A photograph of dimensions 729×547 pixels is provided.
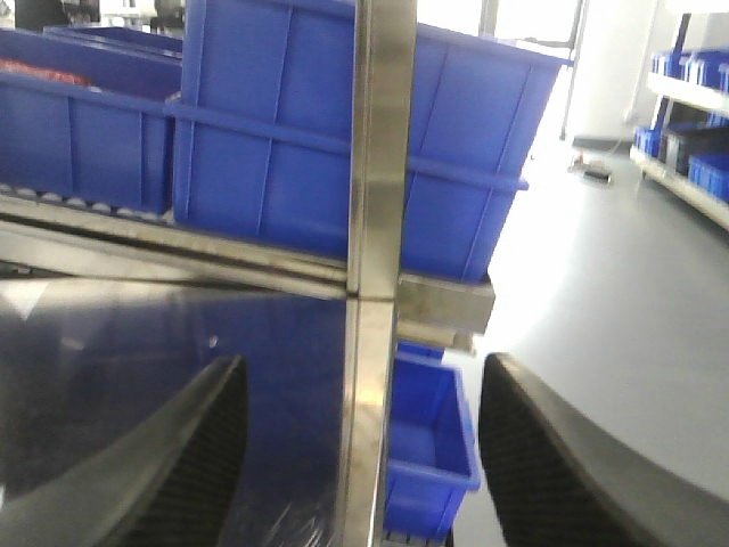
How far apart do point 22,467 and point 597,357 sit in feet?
7.05

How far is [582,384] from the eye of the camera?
81.05 inches

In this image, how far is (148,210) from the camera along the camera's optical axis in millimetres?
849

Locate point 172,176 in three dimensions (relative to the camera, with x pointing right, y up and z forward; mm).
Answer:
(-279, 116, 833)

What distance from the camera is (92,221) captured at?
2.467ft

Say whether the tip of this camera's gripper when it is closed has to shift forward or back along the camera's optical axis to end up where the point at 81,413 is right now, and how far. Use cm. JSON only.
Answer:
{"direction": "forward", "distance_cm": 37.4}

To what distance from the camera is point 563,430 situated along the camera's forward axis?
8.8 centimetres

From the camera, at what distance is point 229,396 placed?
0.341ft

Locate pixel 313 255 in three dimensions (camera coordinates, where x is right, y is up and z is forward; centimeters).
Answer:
(-6.7, -0.1, 76.1)

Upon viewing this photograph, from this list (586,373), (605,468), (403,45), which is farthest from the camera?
(586,373)

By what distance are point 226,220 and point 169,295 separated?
149 mm

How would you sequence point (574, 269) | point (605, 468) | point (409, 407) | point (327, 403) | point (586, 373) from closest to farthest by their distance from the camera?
point (605, 468)
point (327, 403)
point (409, 407)
point (586, 373)
point (574, 269)

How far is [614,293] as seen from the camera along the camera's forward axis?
8.916ft

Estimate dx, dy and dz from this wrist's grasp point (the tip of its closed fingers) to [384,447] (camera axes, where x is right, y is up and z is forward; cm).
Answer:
(1.8, -13.7, 37.5)

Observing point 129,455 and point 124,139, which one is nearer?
point 129,455

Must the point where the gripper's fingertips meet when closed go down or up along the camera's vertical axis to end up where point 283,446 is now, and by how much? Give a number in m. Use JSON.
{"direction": "down", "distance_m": 0.128}

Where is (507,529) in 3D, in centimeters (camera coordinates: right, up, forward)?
(2.6, -5.0, 10.5)

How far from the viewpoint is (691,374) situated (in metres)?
2.14

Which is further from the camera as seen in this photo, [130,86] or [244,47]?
[130,86]

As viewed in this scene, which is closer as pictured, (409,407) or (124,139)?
(124,139)

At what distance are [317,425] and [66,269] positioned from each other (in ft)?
1.43

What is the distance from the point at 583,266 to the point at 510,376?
309.6cm

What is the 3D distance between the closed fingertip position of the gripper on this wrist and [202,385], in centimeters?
3.5

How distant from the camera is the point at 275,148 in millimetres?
742

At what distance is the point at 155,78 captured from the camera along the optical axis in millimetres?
1088

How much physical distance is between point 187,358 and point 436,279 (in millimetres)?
351

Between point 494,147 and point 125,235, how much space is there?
1.628 ft
